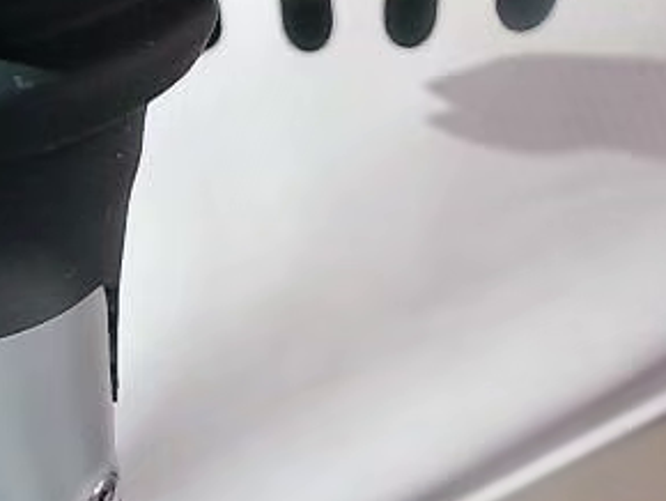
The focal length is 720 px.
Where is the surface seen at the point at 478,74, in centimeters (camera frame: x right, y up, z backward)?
(4.2, 5.1, -20.9)

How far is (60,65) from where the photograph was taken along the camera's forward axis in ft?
0.164

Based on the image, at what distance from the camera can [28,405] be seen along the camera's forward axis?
2.53 inches

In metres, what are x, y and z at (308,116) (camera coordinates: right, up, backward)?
(-0.007, 0.039, -0.210)

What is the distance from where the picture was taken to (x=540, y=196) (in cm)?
22.4

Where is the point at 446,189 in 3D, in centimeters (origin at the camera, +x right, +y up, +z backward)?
(3.4, 1.8, -21.9)

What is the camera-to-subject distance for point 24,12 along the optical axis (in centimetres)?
4.7

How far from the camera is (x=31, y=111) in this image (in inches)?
1.95

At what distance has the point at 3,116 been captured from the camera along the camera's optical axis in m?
0.048

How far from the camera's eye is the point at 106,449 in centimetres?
7.7

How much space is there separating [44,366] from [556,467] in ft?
0.884

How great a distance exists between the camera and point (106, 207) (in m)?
0.061

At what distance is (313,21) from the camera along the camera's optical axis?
0.163m
